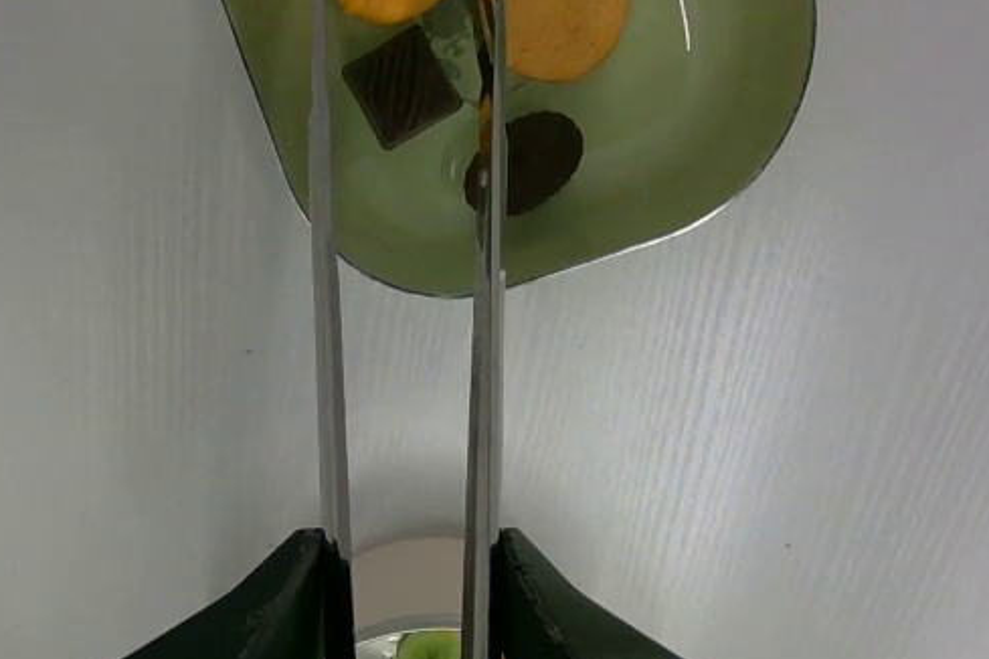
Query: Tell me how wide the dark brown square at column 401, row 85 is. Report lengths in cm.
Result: Probably around 2.6 cm.
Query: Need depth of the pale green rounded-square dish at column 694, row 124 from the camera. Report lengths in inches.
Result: Approximately 9.0 in.
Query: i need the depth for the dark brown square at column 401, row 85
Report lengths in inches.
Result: Maybe 8.9 in.
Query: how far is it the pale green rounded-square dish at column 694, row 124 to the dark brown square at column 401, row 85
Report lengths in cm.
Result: It comes to 8.6 cm.
